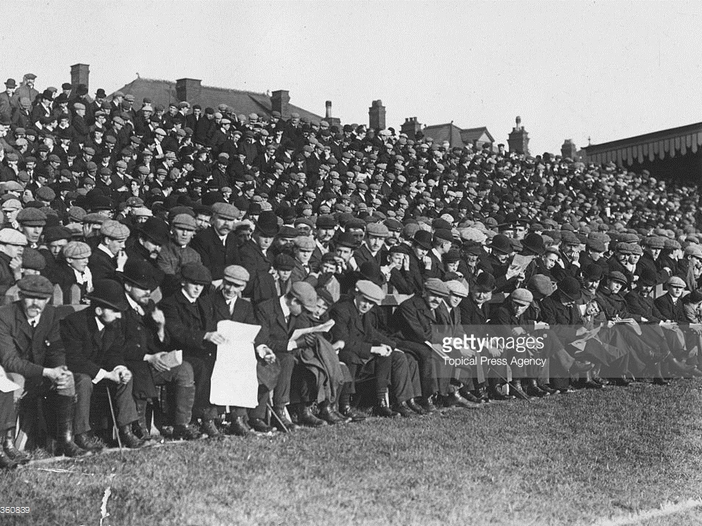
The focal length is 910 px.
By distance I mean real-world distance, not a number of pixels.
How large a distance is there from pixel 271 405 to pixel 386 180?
12.7 meters

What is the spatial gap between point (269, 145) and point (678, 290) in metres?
9.94

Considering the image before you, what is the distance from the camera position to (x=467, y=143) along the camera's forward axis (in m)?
27.7

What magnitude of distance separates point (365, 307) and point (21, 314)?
10.6ft

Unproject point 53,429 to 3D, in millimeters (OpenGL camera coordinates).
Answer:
(-2164, -1211, -6611)

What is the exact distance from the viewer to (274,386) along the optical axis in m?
7.81

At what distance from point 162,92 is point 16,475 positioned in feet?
106

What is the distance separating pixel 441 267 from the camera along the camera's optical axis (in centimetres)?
1101

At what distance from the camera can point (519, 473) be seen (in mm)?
6787

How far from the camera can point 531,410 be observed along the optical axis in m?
9.16

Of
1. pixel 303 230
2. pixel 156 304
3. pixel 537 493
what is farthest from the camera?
pixel 303 230

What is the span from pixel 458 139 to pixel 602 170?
2168 centimetres

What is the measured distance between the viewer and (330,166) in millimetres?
19160

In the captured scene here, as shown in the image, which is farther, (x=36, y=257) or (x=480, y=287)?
(x=480, y=287)

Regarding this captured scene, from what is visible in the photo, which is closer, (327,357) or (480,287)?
(327,357)

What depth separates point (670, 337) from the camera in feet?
37.4

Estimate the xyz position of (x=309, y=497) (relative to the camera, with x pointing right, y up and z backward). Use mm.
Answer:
(-266, -1512, -5846)

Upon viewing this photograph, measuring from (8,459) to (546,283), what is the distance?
6295 mm

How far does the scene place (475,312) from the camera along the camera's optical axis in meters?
9.90

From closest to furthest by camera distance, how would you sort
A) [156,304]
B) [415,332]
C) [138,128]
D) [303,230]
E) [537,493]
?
[537,493] < [156,304] < [415,332] < [303,230] < [138,128]

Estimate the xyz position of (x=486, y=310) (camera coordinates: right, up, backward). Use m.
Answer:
(1.52, -0.53, -10.16)

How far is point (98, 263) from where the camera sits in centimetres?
811
